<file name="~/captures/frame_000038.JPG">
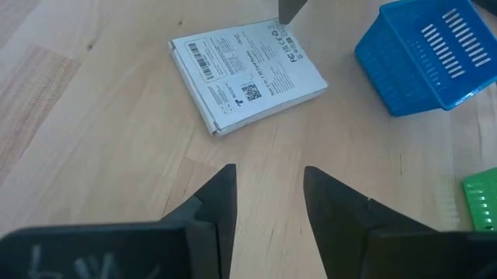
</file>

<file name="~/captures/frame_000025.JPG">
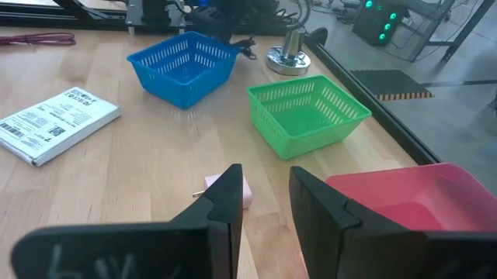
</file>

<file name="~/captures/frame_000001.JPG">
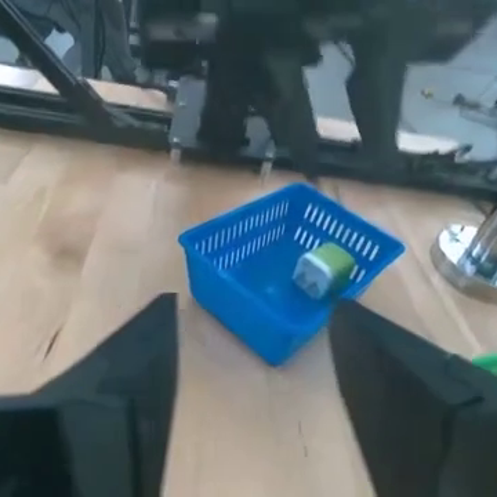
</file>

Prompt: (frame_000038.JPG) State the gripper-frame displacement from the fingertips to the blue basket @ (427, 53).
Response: 21.9 cm right; 4.4 cm up; 24.4 cm forward

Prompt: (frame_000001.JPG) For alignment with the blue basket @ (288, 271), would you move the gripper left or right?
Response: Right

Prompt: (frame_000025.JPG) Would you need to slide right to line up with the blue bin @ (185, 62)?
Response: Nope

